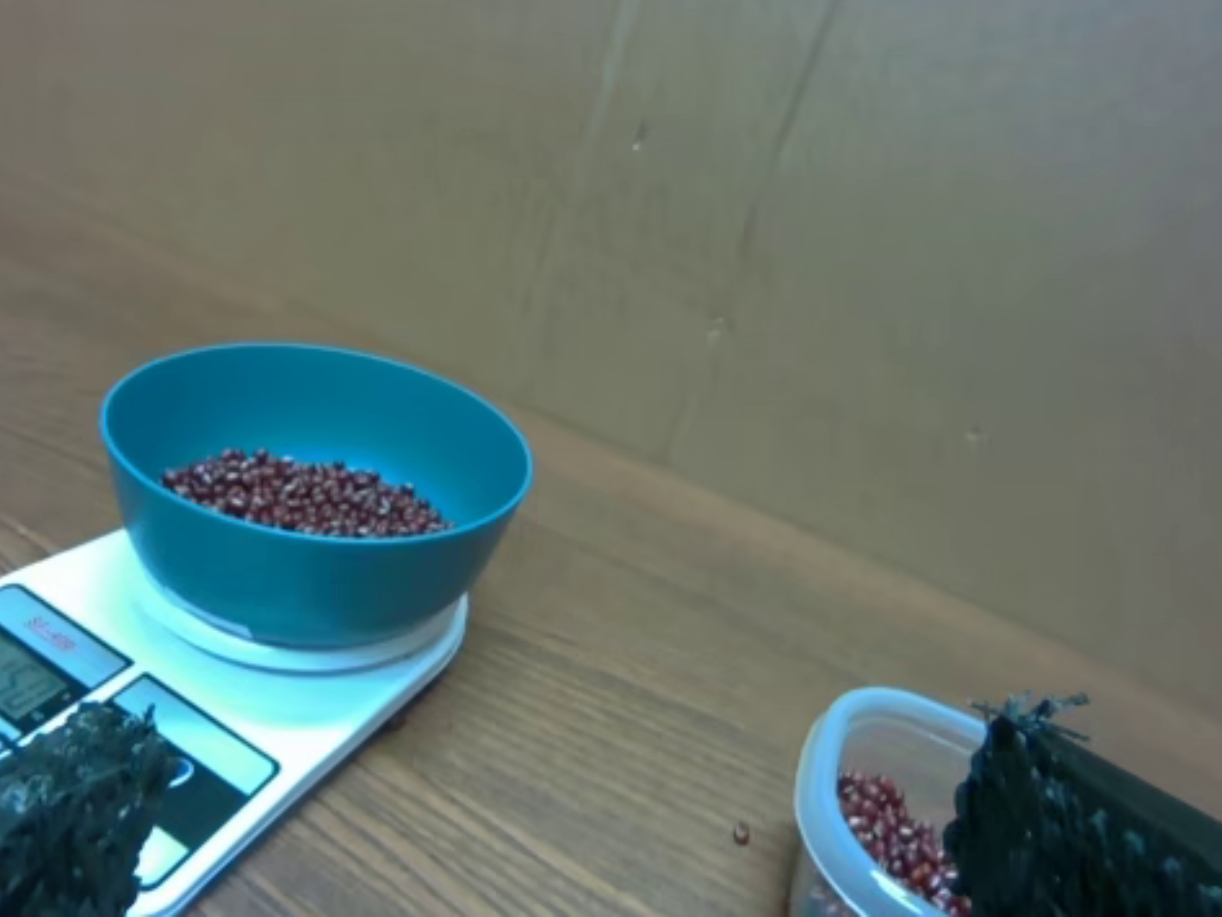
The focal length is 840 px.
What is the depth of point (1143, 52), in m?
0.482
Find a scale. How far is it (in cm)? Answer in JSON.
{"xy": [65, 634], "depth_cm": 31.3}
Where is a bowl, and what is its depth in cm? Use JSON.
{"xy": [306, 401], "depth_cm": 41.0}
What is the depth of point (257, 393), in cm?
39.6
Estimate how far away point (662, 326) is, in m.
0.638
